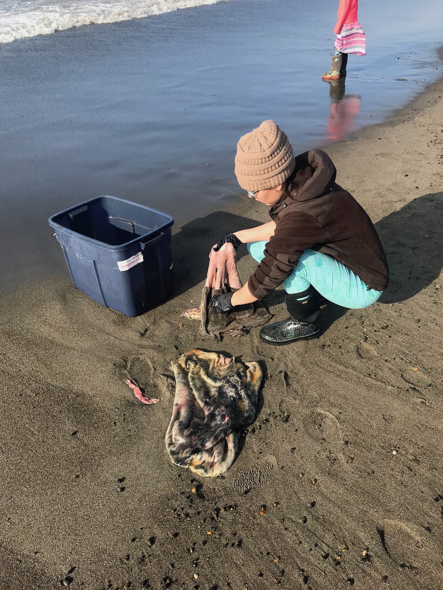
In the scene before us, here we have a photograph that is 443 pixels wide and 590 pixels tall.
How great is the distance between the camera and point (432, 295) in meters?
3.43

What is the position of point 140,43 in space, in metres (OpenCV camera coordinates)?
(-2.09, -6.52, 11.18)

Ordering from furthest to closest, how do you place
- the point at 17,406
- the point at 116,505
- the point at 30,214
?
the point at 30,214, the point at 17,406, the point at 116,505

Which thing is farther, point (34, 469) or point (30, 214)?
point (30, 214)

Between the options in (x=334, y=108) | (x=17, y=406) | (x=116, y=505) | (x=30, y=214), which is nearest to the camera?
(x=116, y=505)

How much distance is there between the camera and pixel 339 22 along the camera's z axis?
331 inches

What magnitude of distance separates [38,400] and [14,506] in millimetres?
674

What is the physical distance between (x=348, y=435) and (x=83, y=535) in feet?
4.85

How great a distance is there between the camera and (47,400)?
2.69m

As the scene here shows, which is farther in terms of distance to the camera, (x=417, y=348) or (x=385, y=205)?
(x=385, y=205)

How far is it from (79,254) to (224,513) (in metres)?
2.00

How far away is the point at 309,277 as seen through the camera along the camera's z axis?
2.79 metres

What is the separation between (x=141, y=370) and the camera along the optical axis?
2.90 metres

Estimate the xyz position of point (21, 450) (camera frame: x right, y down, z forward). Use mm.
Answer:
(-1120, 869, 2408)

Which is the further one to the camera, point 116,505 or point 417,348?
point 417,348

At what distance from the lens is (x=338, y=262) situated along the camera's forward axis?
2.73 m

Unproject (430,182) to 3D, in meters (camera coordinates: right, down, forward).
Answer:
(2.38, -1.27, 4.90)

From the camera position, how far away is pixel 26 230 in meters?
4.24

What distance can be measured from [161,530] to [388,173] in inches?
186

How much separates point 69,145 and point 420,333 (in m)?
4.99

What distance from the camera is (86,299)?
350cm

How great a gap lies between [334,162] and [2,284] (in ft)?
13.6

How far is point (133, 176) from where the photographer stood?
516 centimetres
